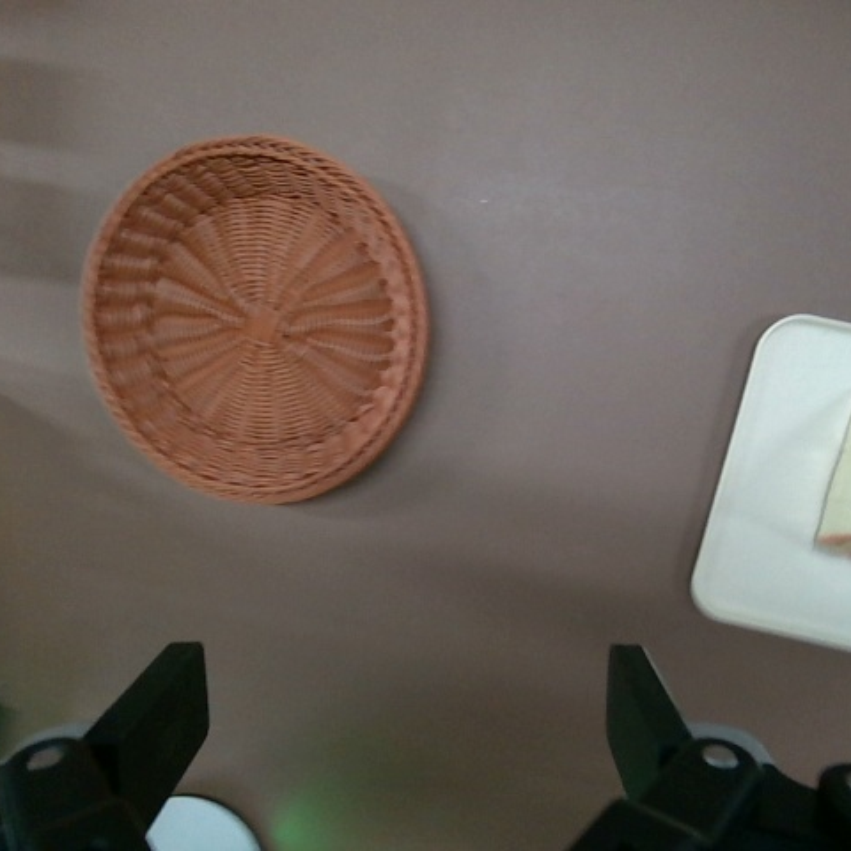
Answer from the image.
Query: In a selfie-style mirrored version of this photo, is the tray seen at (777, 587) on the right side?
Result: No.
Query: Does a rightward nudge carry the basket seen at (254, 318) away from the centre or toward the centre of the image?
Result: Toward the centre.
